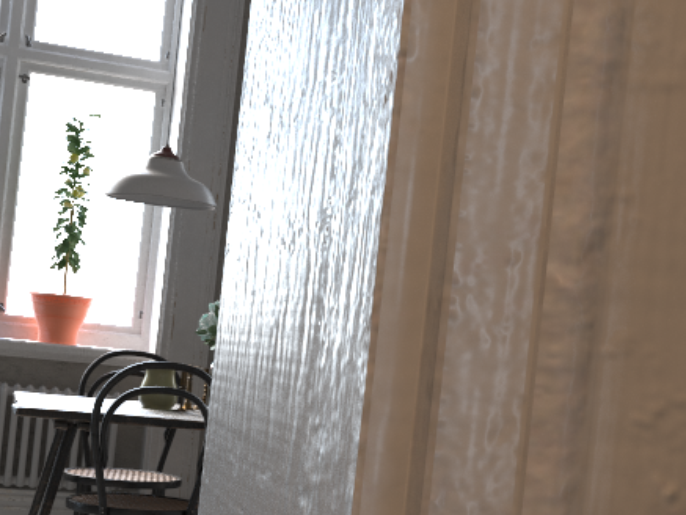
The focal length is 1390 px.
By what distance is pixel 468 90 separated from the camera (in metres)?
0.44

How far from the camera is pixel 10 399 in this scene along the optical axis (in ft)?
19.8

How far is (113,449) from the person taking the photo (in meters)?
6.00

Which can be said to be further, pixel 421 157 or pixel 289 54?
pixel 289 54

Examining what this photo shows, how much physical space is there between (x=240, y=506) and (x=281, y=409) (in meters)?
0.09

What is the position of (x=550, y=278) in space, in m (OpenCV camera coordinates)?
(0.06, 0.01, 0.43)

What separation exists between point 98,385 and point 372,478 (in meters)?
5.34

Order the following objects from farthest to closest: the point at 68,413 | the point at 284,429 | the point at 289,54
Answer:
the point at 68,413, the point at 289,54, the point at 284,429

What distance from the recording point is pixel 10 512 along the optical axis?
5985 millimetres

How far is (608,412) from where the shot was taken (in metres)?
0.44

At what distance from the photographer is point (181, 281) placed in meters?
5.95

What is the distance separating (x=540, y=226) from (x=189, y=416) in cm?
443

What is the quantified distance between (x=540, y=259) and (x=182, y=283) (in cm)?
556

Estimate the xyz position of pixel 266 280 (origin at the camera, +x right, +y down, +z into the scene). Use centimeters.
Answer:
(-3, 1, 66)

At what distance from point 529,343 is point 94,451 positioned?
408cm

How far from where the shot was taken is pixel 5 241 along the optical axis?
623 cm

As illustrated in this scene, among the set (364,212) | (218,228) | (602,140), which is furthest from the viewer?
(218,228)

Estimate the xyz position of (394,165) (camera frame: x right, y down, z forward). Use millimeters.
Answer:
(17, -29, 450)

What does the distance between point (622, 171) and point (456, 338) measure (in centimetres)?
8

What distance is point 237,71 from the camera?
6068 mm

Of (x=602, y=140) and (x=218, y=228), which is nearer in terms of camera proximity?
(x=602, y=140)

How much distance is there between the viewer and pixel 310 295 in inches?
21.7

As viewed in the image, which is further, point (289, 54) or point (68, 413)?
point (68, 413)
